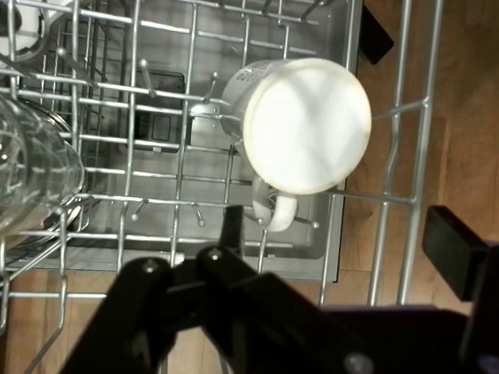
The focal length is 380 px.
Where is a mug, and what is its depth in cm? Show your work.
Pixel: (306, 127)
Endpoints: (243, 155), (370, 107)
Span in the image = √((370 − 243)² + (155 − 107)²) = 136 px
Physical span ≈ 8.2 cm
Distance from the camera = focal length × physical span / span in the image = 380 × 8.2 / 136 = 22.9 cm
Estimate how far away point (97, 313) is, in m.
0.09
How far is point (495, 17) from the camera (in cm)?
104.6
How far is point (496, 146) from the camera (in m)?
1.06
